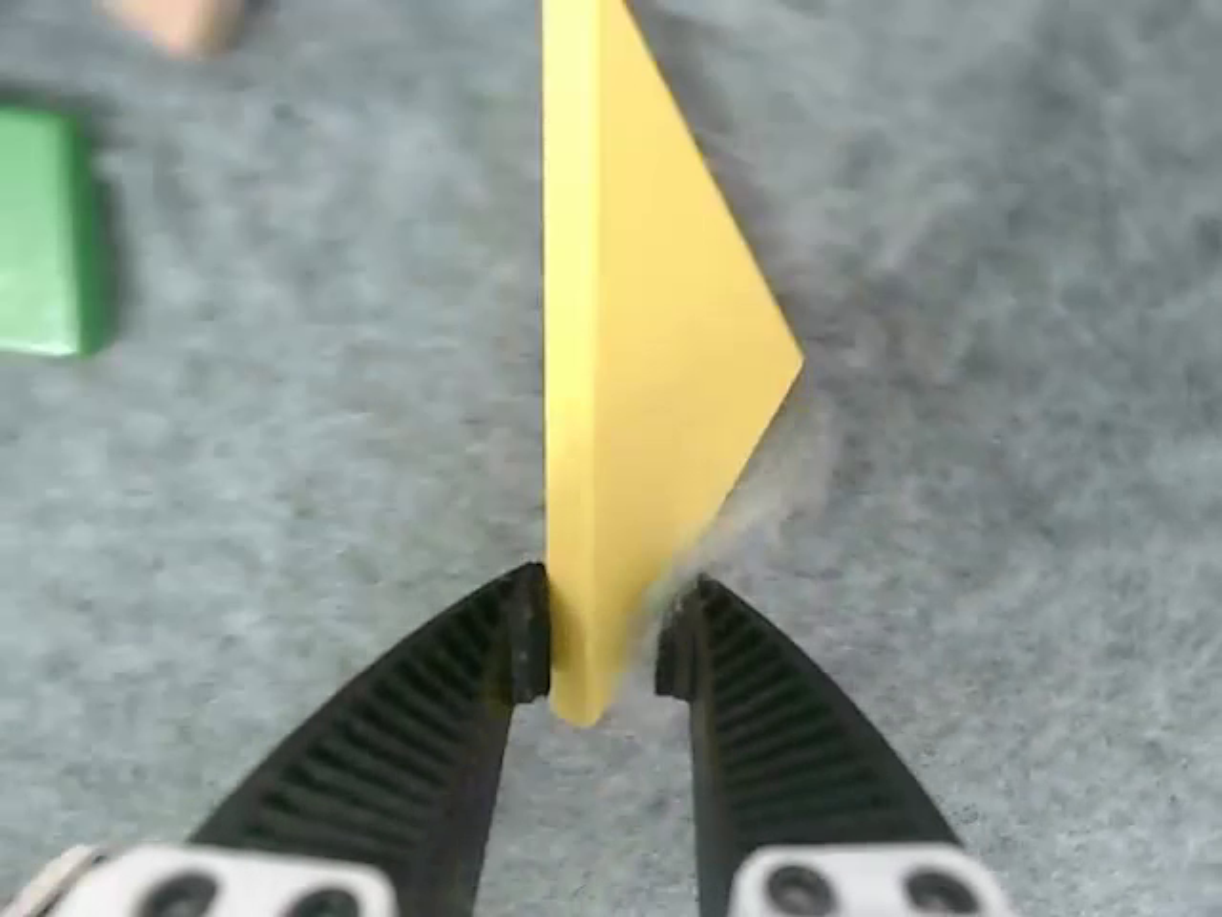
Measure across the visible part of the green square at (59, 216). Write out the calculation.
True span ≈ 3.7 cm
Edge pixels: (59, 111), (59, 356)
Apparent span = 356 − 111 = 245 px
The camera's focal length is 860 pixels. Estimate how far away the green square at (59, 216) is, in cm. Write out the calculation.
Depth = focal length × true span ÷ apparent span = 860 × 3.7 ÷ 245 = 13.0 cm
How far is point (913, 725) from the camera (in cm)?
17.9
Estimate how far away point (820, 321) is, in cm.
14.7
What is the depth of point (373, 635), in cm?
16.6
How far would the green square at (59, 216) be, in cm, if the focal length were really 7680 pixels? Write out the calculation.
Depth = focal length × true span ÷ apparent span = 7680 × 3.7 ÷ 245 = 116.0 cm
